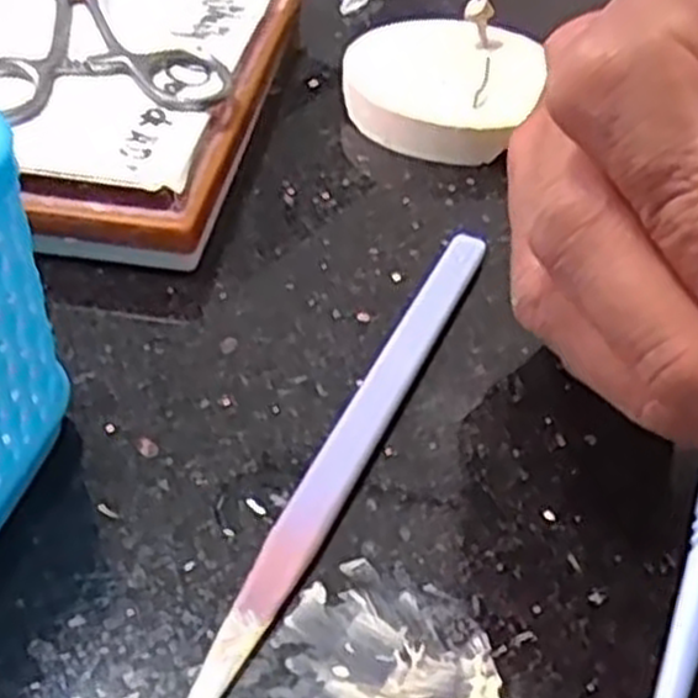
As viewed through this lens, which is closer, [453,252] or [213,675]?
[213,675]

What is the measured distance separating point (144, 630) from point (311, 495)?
4.0 cm

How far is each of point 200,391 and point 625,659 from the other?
103 mm

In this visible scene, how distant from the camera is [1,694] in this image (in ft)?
0.514

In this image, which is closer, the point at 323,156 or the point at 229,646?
the point at 229,646

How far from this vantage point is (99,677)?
0.160m

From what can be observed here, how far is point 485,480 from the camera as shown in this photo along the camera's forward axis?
0.195 m

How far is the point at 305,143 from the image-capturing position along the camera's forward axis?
28.9 cm

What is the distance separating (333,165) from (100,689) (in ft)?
0.549

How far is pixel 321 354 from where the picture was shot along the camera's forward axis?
0.221 metres

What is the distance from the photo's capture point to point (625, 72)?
14.0 centimetres

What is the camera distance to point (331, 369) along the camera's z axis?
0.716 feet

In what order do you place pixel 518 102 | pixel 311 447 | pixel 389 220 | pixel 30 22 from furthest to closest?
pixel 30 22, pixel 518 102, pixel 389 220, pixel 311 447

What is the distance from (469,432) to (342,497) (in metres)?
0.034

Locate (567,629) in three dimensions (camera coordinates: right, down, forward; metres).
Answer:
(0.039, 0.050, 0.170)

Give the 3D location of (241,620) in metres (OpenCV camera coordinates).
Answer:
(-0.019, 0.047, 0.166)

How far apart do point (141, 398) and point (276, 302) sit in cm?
4.3

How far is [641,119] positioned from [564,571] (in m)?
0.084

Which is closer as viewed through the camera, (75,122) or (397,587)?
(397,587)

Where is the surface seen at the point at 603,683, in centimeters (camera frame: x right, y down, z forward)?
(4.4, 5.7, 16.2)

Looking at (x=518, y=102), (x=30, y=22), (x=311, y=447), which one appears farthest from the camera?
(x=30, y=22)

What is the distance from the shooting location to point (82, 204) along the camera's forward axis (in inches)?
9.21

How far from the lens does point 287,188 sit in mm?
271
